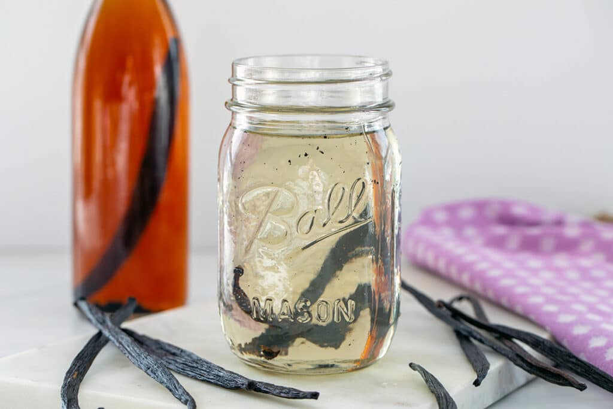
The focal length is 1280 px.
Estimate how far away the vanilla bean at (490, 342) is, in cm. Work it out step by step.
Endpoints: (400, 284), (585, 389)
Real size ~ 9.5 cm
Apparent size = sqrt((585 - 400)**2 + (389 - 284)**2) = 213 px
Depth = focal length * real size / apparent size = 1280 * 9.5 / 213 = 57.1 cm
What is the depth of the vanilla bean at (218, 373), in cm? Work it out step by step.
Endpoints: (125, 333), (318, 397)
Real size ~ 8.5 cm
Apparent size = sqrt((318 - 125)**2 + (397 - 333)**2) = 203 px
Depth = focal length * real size / apparent size = 1280 * 8.5 / 203 = 53.6 cm
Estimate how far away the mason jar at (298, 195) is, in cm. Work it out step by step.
Endpoints: (308, 54), (308, 373)
Real size ~ 13.1 cm
Apparent size = 373 - 54 = 319 px
Depth = focal length * real size / apparent size = 1280 * 13.1 / 319 = 52.6 cm
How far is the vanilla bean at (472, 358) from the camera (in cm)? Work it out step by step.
Endpoints: (456, 330), (477, 386)
Real size ~ 2.6 cm
Apparent size = sqrt((477 - 456)**2 + (386 - 330)**2) = 60 px
Depth = focal length * real size / apparent size = 1280 * 2.6 / 60 = 55.5 cm
